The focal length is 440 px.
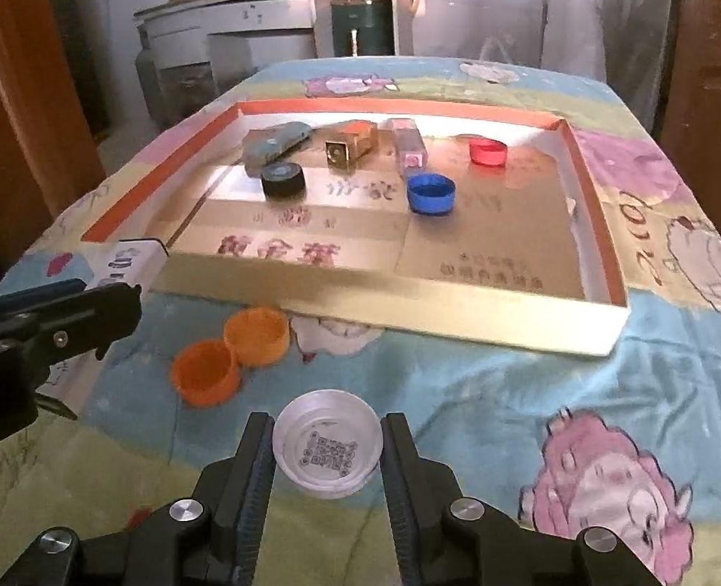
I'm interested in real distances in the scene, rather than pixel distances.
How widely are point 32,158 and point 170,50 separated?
1.846m

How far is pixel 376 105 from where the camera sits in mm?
359

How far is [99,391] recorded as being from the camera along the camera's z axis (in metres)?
0.188

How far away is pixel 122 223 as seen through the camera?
266 mm

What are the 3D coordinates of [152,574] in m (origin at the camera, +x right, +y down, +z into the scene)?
(-0.034, 0.047, 0.057)

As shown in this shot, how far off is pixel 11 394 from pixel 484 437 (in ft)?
0.515

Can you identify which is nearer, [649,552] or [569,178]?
[649,552]

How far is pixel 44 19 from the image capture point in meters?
0.253

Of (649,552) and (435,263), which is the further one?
(435,263)

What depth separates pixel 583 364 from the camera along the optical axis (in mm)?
183

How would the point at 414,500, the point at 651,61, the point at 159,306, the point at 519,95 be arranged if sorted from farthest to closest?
the point at 651,61 > the point at 519,95 > the point at 159,306 > the point at 414,500

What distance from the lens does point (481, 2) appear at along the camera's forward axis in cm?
167.1

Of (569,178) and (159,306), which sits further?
(569,178)

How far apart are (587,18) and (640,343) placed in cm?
137.4

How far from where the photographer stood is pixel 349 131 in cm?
33.1

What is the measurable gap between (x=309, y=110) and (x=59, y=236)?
0.243 metres

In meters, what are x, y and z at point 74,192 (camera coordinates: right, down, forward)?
(-0.262, -0.096, 0.339)

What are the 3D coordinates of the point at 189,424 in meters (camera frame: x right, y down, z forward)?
(-0.073, 0.057, 0.174)

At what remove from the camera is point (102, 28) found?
2.068 meters

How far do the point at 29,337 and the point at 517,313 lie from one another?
17.5cm

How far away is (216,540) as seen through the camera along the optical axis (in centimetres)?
7.0

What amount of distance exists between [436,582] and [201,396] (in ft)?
0.452

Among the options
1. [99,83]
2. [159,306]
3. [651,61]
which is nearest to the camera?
[159,306]
